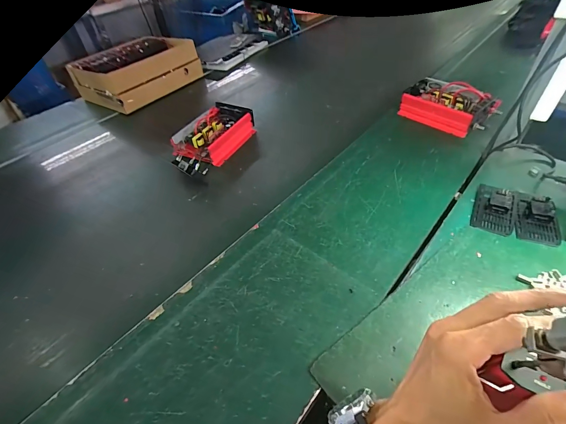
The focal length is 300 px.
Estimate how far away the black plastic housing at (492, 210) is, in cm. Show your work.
Edges: (501, 188), (491, 232)
Physical size: about 9.2 cm
Apparent size = sqrt((501 - 491)^2 + (232 - 188)^2) = 45 px
Depth = focal length * physical size / apparent size = 300 * 9.2 / 45 = 61.3 cm
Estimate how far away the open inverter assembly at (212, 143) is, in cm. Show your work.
Edges: (176, 166), (250, 109)
Physical size: about 26.5 cm
Apparent size = sqrt((250 - 176)^2 + (166 - 109)^2) = 93 px
Depth = focal length * physical size / apparent size = 300 * 26.5 / 93 = 85.5 cm
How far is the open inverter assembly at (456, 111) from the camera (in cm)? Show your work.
Edges: (405, 89), (486, 119)
Physical size: about 24.7 cm
Apparent size = sqrt((486 - 405)^2 + (119 - 89)^2) = 86 px
Depth = focal length * physical size / apparent size = 300 * 24.7 / 86 = 86.2 cm
